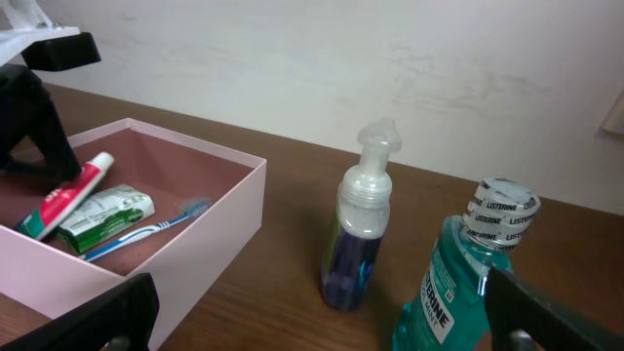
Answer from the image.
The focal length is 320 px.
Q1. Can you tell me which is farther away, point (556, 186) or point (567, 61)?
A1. Point (556, 186)

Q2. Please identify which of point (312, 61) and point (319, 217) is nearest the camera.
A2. Point (319, 217)

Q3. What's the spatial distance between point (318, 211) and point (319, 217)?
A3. About 16 mm

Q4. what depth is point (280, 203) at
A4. About 441 mm

